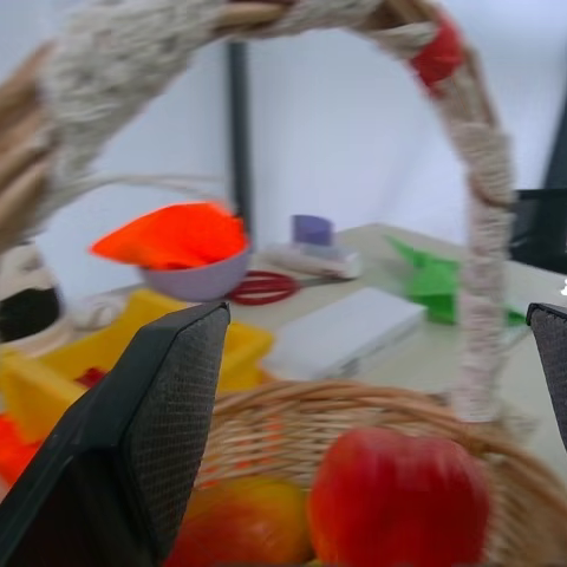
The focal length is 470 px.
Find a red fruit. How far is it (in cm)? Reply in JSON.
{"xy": [397, 499], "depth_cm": 15.5}
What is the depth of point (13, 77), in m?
0.090
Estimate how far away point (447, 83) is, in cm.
12.6
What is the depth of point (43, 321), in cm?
38.6
